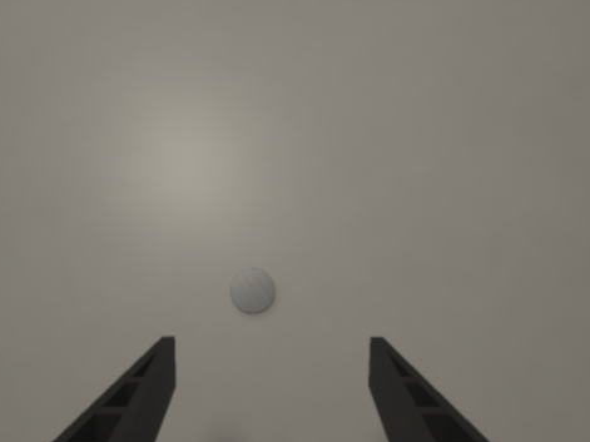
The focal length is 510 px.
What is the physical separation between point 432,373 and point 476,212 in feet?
0.25

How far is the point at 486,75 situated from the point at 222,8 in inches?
5.57

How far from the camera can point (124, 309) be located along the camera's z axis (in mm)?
218

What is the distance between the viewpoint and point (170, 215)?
0.763ft

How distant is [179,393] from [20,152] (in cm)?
13.7

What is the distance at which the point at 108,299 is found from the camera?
0.22 meters

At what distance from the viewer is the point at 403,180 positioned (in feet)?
0.79

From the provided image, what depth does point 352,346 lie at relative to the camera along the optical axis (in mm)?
216

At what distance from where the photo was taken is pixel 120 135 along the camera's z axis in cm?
24.5

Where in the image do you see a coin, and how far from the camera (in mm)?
(252,291), 220 mm

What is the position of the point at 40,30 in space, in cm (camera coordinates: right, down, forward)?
(-13.3, -9.9, 26.3)

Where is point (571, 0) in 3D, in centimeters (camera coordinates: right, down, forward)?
(14.8, -11.8, 27.8)

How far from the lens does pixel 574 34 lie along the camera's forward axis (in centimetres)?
27.1

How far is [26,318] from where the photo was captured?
216 millimetres
